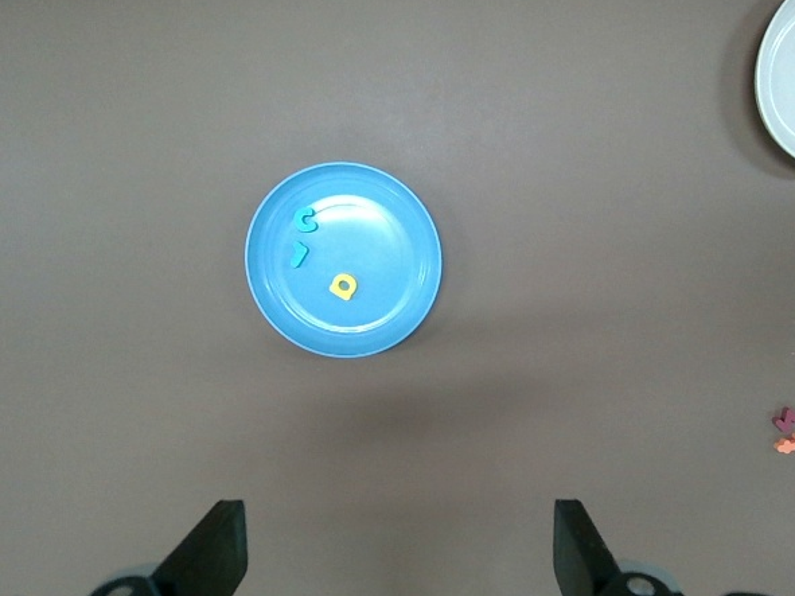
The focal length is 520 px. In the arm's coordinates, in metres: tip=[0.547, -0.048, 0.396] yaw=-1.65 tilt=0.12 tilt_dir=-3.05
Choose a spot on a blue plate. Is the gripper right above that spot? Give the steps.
Blue plate: pixel (393, 261)
Going straight down, the gripper lands at: (416, 296)
Error right in the picture ≈ -0.024 m
Error up in the picture ≈ 0.035 m
Picture right, in the arm's axes = (cos(yaw), sin(yaw)) = (cos(-1.65), sin(-1.65)) = (-0.079, -0.997)
Picture up, in the arm's axes = (-sin(yaw), cos(yaw)) = (0.997, -0.079)
Move = error right · picture right + error up · picture up = -0.024 · (-0.079, -0.997) + 0.035 · (0.997, -0.079) = (0.037, 0.021) m
New position = tip + move = (0.547, -0.048) + (0.037, 0.021) = (0.584, -0.027) m
Distance to move = √(0.037² + 0.021²) = 0.043 m
Lined up (within 0.02 m)? 0.043 ≥ 0.02, so no
